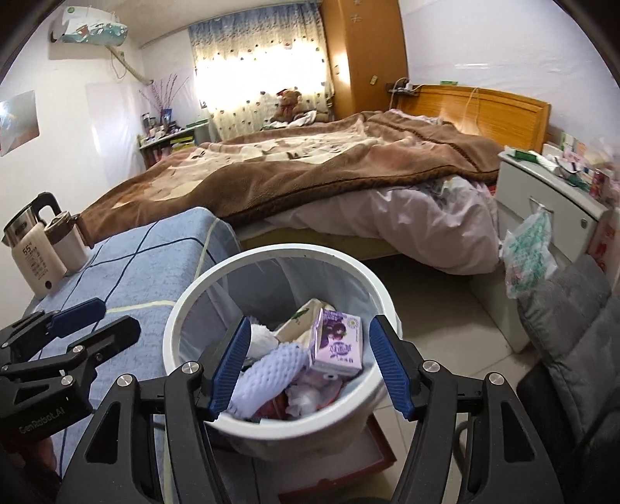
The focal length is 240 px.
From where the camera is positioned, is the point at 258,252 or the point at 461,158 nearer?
the point at 258,252

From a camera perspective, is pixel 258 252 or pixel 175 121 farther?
pixel 175 121

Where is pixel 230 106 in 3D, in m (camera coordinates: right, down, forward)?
(-0.868, -1.724, 2.162)

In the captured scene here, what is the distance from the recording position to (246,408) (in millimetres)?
183

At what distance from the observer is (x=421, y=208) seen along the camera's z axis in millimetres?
594

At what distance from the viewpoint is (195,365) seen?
0.249ft

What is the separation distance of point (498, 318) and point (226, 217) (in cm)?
97.4

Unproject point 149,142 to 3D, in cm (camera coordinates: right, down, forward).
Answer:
(-168.5, -125.3, 188.4)

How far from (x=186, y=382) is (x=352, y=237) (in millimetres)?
610

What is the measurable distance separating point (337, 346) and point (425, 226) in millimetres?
514

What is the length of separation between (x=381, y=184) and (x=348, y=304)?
416 millimetres

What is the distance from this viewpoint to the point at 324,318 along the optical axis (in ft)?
0.842

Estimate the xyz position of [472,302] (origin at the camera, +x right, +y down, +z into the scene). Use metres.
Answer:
(0.652, 0.166, 0.780)

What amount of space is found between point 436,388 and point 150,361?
0.250 meters

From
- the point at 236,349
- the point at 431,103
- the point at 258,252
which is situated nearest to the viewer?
the point at 236,349

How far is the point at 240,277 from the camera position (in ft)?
1.036

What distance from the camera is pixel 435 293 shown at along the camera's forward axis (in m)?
0.853

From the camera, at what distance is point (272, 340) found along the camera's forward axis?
26.1 centimetres

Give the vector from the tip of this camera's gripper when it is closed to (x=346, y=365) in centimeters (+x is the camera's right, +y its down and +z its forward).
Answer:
(3.6, 6.4, 8.6)

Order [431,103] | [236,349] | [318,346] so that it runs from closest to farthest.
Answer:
1. [236,349]
2. [318,346]
3. [431,103]

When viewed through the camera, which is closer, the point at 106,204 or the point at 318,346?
the point at 318,346

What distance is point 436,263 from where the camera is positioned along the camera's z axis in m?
0.672

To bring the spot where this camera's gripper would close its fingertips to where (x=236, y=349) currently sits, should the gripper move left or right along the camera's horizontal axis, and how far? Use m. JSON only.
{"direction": "left", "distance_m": 0.032}

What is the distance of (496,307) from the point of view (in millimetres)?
661

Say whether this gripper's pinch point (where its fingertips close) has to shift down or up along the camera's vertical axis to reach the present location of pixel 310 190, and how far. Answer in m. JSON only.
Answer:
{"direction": "up", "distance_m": 0.211}

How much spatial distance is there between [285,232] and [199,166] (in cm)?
82.9

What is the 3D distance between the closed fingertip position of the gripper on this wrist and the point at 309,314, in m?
0.180
